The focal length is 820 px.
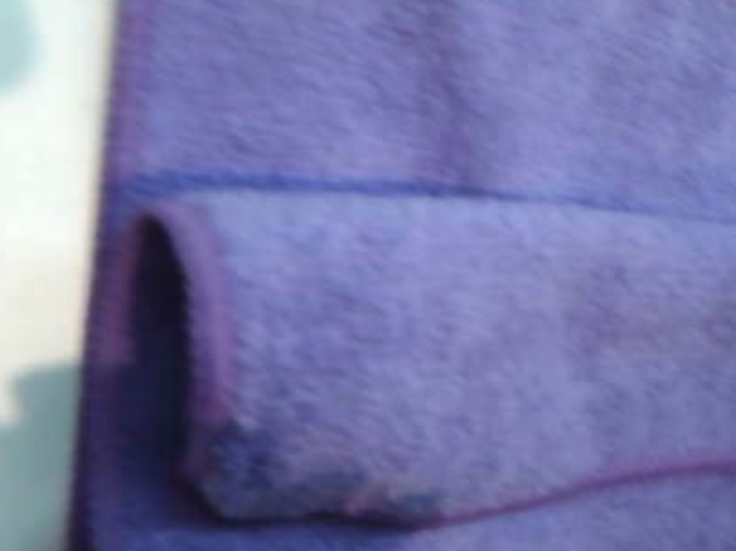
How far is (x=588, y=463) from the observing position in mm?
172

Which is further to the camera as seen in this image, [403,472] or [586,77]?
[586,77]

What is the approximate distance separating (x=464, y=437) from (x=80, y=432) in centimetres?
6.4

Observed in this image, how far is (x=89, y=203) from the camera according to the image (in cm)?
13.4

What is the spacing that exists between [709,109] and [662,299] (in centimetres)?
4.9

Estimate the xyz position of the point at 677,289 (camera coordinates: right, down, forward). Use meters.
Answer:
(0.068, 0.003, 0.176)

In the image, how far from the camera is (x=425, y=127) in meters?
0.16

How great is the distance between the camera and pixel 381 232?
0.14 m

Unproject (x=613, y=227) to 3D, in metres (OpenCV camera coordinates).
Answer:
(0.051, -0.010, 0.166)

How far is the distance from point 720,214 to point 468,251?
0.266 ft

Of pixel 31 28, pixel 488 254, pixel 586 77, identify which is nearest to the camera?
pixel 31 28

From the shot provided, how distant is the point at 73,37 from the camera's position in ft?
0.43

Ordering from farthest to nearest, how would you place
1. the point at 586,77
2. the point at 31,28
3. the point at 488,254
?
1. the point at 586,77
2. the point at 488,254
3. the point at 31,28

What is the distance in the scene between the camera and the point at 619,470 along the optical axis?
0.583ft

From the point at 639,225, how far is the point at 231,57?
9.0 cm

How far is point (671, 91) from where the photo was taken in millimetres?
181

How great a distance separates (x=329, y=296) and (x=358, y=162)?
3.3 cm

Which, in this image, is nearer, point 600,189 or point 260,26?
point 260,26

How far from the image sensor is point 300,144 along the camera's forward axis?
0.15 metres

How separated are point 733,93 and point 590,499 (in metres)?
0.10

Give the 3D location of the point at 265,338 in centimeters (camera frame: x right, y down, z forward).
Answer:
(-1.5, 0.9, 12.5)

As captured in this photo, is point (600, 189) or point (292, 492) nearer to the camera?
point (292, 492)

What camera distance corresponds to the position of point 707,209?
18.9cm
